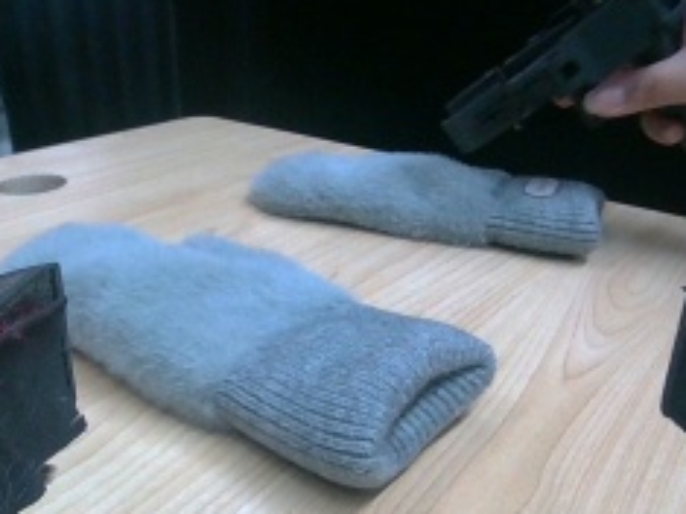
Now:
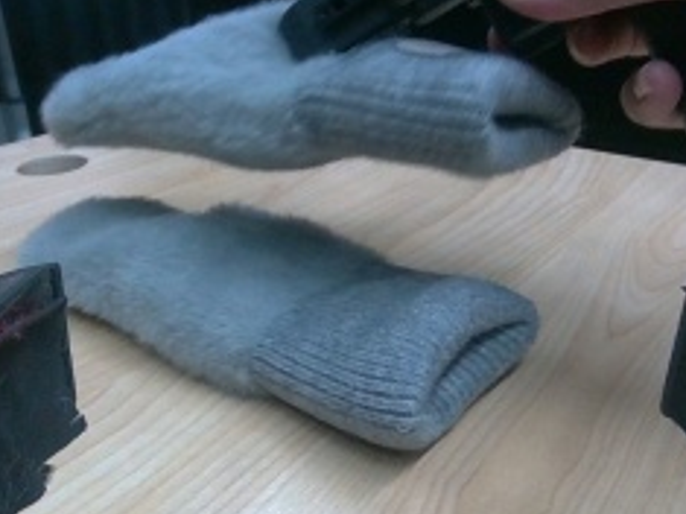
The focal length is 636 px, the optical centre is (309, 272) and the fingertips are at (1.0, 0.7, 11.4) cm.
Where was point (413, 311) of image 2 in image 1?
[374, 353]
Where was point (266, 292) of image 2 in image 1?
[234, 328]
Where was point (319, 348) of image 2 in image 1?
[282, 387]
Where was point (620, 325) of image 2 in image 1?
[575, 368]
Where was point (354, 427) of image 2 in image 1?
[313, 466]
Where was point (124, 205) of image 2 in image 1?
[99, 233]
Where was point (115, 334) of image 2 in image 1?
[85, 363]
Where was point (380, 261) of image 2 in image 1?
[347, 299]
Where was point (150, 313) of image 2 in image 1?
[120, 345]
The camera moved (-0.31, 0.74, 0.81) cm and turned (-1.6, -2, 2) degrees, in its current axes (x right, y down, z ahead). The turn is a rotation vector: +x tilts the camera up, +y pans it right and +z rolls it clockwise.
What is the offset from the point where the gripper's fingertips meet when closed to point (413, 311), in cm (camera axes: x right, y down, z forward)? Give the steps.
In image 1: (374, 353)
Lens distortion: small
With the camera's turn undone = (374, 353) rotated by (1.6, 2, -2) degrees = (399, 333)
Disparity in y = 333 - 311 = 22 px
Pixels from centre = 333 - 272 = 61 px
Depth = (focal length * move down - pixels from centre * move ahead) / disparity = (636 * 0.74 - 61 * 0.81) / 22 = (470.64 - 49.41) / 22 = 421.23 / 22 = 19.1 cm
Right of the camera = (x - centre x) * depth / focal length = (413 - 309) * 19.1 / 636 = 3.1 cm
Down from the camera = (y - centre y) * depth / focal length = (311 - 272) * 19.1 / 636 = 1.2 cm
From the fingertips = (right, down, depth) - fingertips = (3.1, 1.2, 19.1) - (1.0, 0.7, 11.4) = (2.1, 0.5, 7.7) cm
Would the fingertips close on that exact spot? no
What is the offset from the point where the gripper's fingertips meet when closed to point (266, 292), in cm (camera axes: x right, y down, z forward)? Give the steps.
In image 1: (234, 328)
Lens distortion: small
With the camera's turn undone = (234, 328) rotated by (1.6, 2, -2) degrees = (258, 312)
Disparity in y = 312 - 292 = 20 px
Pixels from centre = 312 - 272 = 40 px
Depth = (focal length * move down - pixels from centre * move ahead) / disparity = (636 * 0.74 - 40 * 0.81) / 20 = (470.64 - 32.4) / 20 = 438.24 / 20 = 21.9 cm
Right of the camera = (x - centre x) * depth / focal length = (266 - 309) * 21.9 / 636 = -1.5 cm
Down from the camera = (y - centre y) * depth / focal length = (292 - 272) * 21.9 / 636 = 0.7 cm
From the fingertips = (right, down, depth) - fingertips = (-1.5, 0.7, 21.9) - (1.0, 0.7, 11.4) = (-2.5, 0.0, 10.5) cm
Would the fingertips close on that exact spot? no
